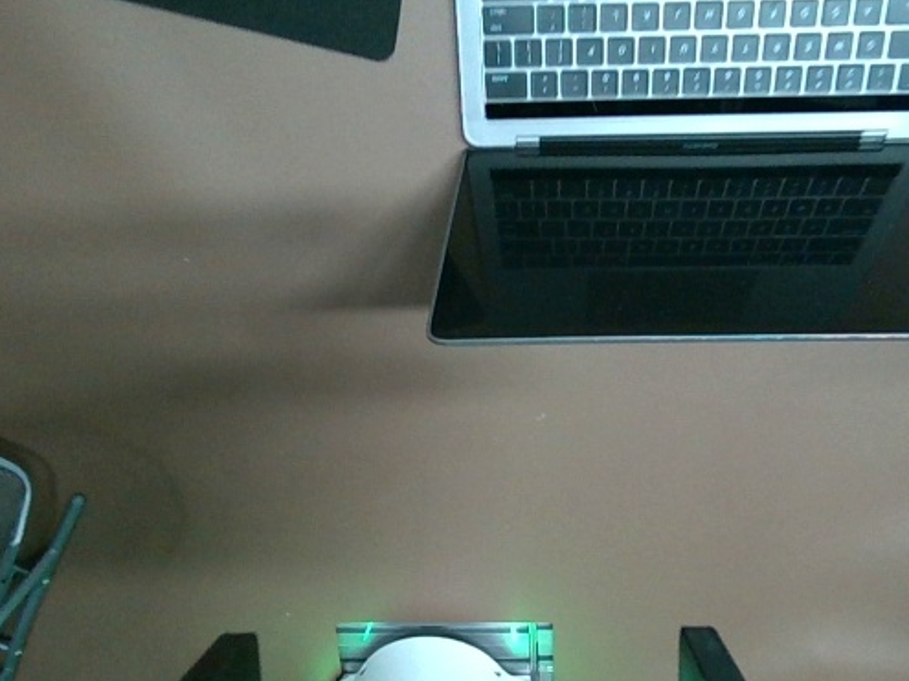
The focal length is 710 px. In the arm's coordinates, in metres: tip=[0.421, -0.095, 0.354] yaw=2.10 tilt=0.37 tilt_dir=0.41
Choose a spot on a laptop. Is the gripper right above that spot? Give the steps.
Laptop: pixel (706, 107)
Where the gripper would land: (523, 239)
Offset right in the image ≈ 0.116 m
Offset up in the image ≈ 0.084 m
Image right, in the arm's axes = (cos(yaw), sin(yaw)) = (cos(2.10), sin(2.10)) = (-0.505, 0.863)
Image up, in the arm's axes = (-sin(yaw), cos(yaw)) = (-0.863, -0.505)
Move = offset right · image right + offset up · image up = 0.116 · (-0.505, 0.863) + 0.084 · (-0.863, -0.505) = (-0.131, 0.058) m
New position = tip + move = (0.421, -0.095) + (-0.131, 0.058) = (0.290, -0.037) m
Length of the move = √((-0.131)² + 0.058²) = 0.143 m
Lined up (within 0.02 m)? 0.143 ≥ 0.02, so no
